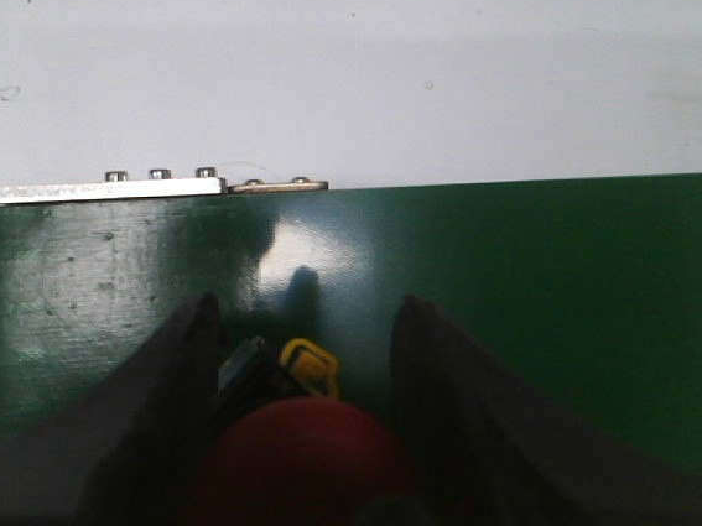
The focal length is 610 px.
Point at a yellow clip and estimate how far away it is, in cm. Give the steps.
Location: (310, 364)
Opposite edges: (283, 348), (336, 383)
Size in the image = sqrt((336 - 283)**2 + (383 - 348)**2) = 64 px
Actual size ~ 2.0 cm
Distance from the camera = focal length * actual size / size in the image = 610 * 2.0 / 64 = 19.1 cm
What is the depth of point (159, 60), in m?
0.262
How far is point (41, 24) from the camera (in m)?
0.257
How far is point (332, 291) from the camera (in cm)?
19.3
